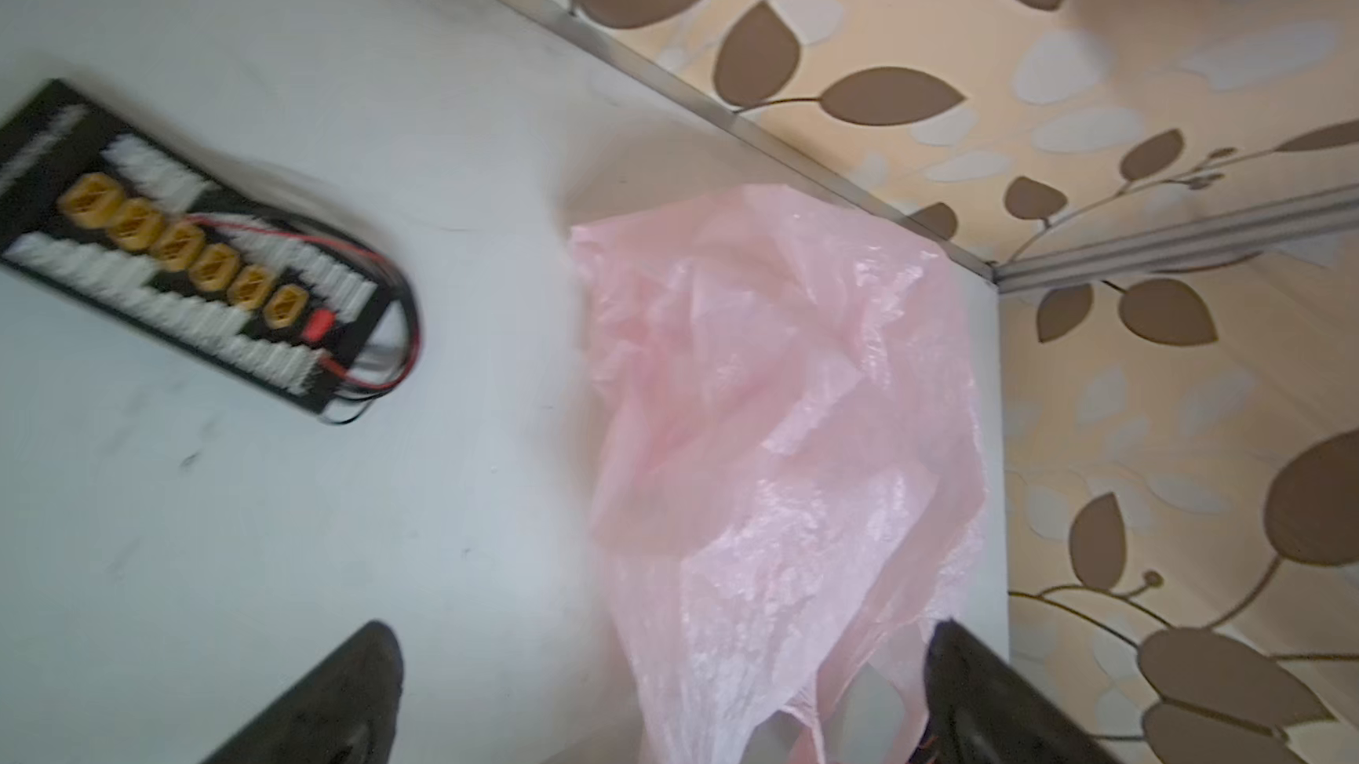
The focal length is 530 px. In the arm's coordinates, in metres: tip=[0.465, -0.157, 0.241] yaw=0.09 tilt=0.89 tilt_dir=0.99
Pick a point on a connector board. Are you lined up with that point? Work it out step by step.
Connector board: at (73, 198)
Where the gripper would land if lowered straight down: (396, 530)
Offset right in the image ≈ -0.125 m
Offset up in the image ≈ 0.124 m
Image right, in the arm's axes = (cos(yaw), sin(yaw)) = (cos(0.09), sin(0.09)) = (0.996, 0.090)
Image up, in the arm's axes = (-sin(yaw), cos(yaw)) = (-0.090, 0.996)
Move = offset right · image right + offset up · image up = -0.125 · (0.996, 0.090) + 0.124 · (-0.090, 0.996) = (-0.136, 0.112) m
Target = tip + move = (0.465, -0.157) + (-0.136, 0.112) = (0.329, -0.045) m
Distance to move = √((-0.136)² + 0.112²) = 0.176 m
Lined up (within 0.02 m)? 0.176 ≥ 0.02, so no
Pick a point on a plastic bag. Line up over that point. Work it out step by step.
Plastic bag: at (785, 525)
Where the gripper would land if lowered straight down: (396, 530)
Offset right in the image ≈ 0.144 m
Offset up in the image ≈ 0.003 m
Image right, in the arm's axes = (cos(yaw), sin(yaw)) = (cos(0.09), sin(0.09)) = (0.996, 0.090)
Image up, in the arm's axes = (-sin(yaw), cos(yaw)) = (-0.090, 0.996)
Move = offset right · image right + offset up · image up = 0.144 · (0.996, 0.090) + 0.003 · (-0.090, 0.996) = (0.143, 0.016) m
Target = tip + move = (0.465, -0.157) + (0.143, 0.016) = (0.608, -0.141) m
Distance to move = √(0.143² + 0.016²) = 0.144 m
Lined up to begin with (within 0.02 m)? 0.144 ≥ 0.02, so no
